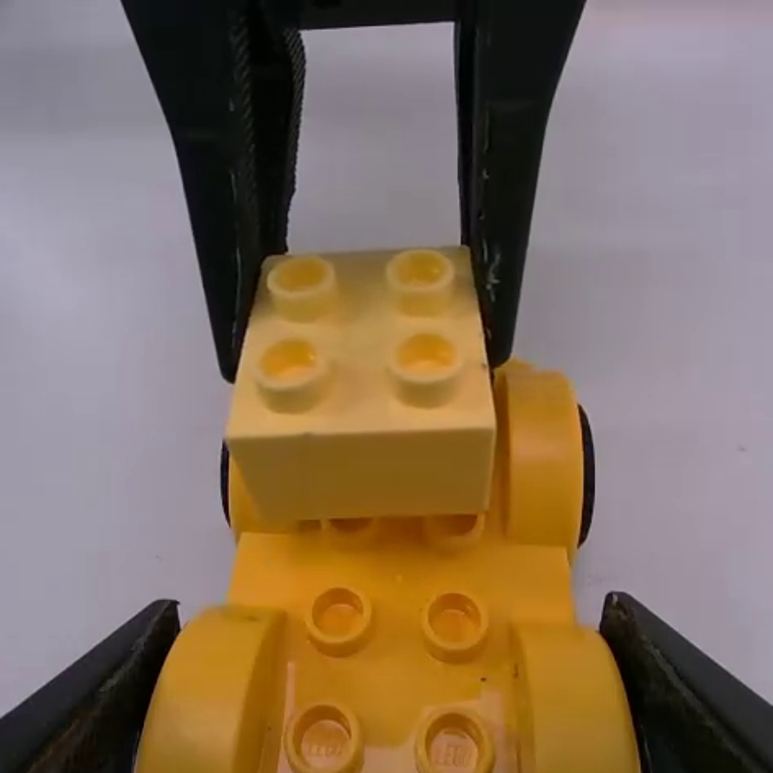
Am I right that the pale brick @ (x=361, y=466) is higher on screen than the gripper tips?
Yep.

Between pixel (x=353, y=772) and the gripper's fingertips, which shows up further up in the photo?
The gripper's fingertips.

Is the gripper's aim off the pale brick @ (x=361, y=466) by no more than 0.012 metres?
Nope.

